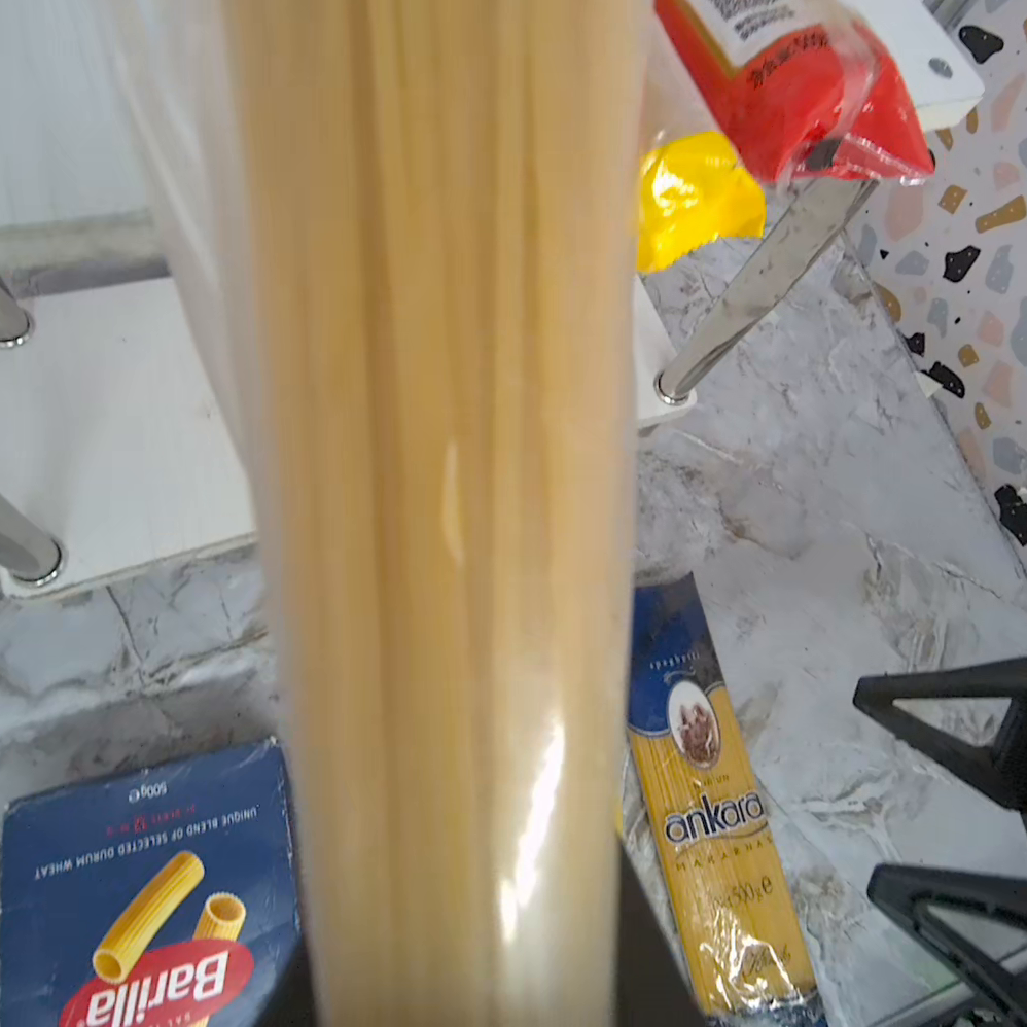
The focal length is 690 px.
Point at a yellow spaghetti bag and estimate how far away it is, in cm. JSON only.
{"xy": [750, 972], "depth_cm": 44.1}
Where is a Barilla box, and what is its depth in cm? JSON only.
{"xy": [147, 865], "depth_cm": 35.8}
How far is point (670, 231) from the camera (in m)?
0.20
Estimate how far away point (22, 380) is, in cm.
45.3
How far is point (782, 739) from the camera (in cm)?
53.3
